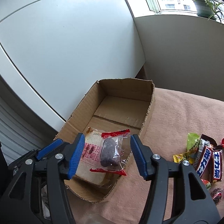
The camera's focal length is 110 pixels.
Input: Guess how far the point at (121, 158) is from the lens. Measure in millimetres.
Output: Maybe 139 mm.
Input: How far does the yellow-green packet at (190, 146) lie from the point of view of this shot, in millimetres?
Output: Maybe 140 mm.
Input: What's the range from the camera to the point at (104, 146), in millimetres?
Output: It's roughly 154 mm from the lens.
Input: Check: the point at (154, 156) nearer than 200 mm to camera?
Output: Yes.
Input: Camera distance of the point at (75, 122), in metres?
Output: The depth is 0.258 m.
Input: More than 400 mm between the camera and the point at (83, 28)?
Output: No.
